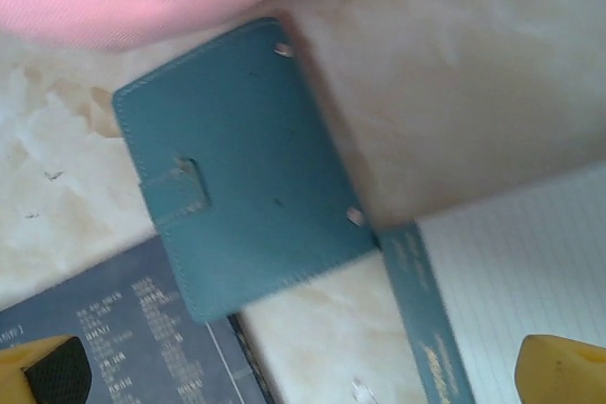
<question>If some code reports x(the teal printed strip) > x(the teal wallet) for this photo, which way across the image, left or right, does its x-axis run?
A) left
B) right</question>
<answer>B</answer>
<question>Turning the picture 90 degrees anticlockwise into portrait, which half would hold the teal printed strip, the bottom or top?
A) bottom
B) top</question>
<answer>B</answer>
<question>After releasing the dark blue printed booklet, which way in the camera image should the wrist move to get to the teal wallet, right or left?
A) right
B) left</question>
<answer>A</answer>
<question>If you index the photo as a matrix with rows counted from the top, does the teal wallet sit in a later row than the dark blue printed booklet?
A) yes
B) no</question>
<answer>B</answer>
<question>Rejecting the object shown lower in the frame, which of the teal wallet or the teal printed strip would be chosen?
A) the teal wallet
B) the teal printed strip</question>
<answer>A</answer>
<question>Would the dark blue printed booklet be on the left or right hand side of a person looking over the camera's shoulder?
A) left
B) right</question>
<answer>A</answer>
